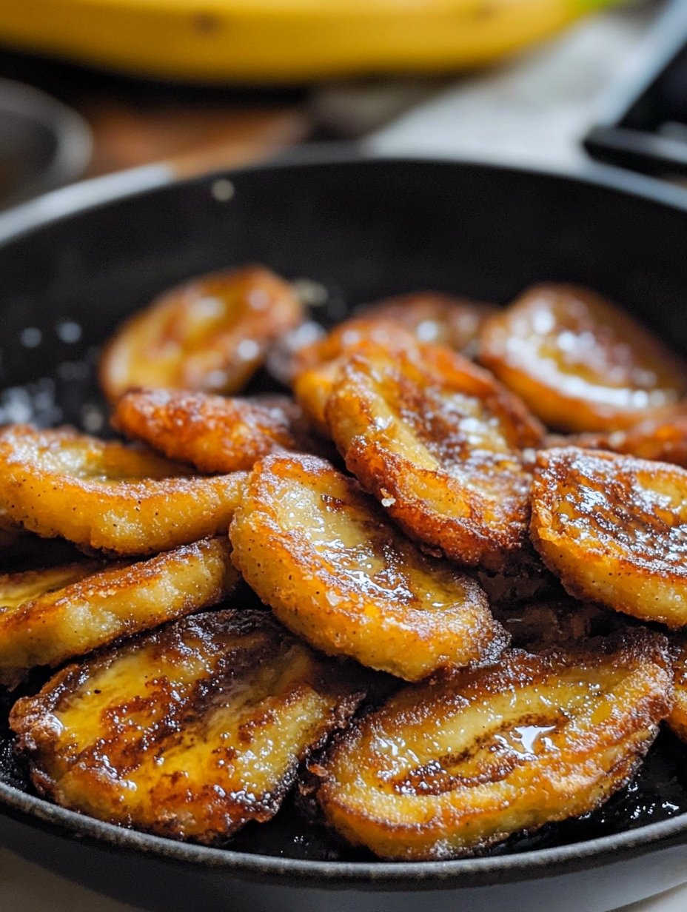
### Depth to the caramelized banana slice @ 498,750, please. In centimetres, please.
Around 24.6 cm

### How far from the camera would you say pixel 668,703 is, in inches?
Around 9.9 in

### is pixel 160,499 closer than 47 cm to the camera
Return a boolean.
True

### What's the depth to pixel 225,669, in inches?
Around 10.1 in

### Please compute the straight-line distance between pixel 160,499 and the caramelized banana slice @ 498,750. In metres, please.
Around 0.075 m

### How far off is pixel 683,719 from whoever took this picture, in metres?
Around 0.256 m

